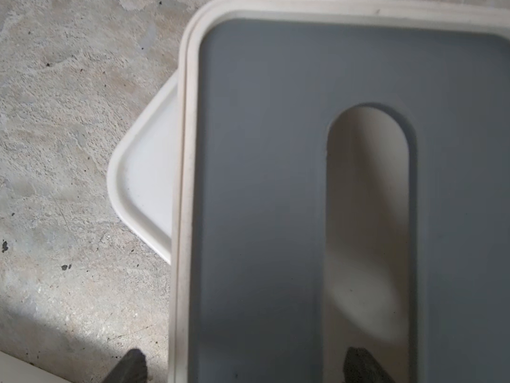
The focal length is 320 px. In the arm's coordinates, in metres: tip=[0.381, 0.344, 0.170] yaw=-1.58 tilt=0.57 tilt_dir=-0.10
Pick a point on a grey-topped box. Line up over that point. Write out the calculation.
Grey-topped box: pixel (257, 175)
Spot straight below the gripper: (246, 354)
Offset right in the image: about 0.003 m
Offset up in the image: about 0.053 m
Image right, in the arm's axes = (cos(yaw), sin(yaw)) = (cos(-1.58), sin(-1.58)) = (-0.009, -1.000)
Image up, in the arm's axes = (-sin(yaw), cos(yaw)) = (1.000, -0.009)
Move = offset right * image right + offset up * image up = 0.003 * (-0.009, -1.000) + 0.053 * (1.000, -0.009) = (0.053, -0.003) m
Target = tip + move = (0.381, 0.344) + (0.053, -0.003) = (0.434, 0.341) m
Length of the move = sqrt(0.053^2 + (-0.003)^2) = 0.053 m
Lined up to begin with (within 0.02 m)? 0.053 >= 0.02, so no
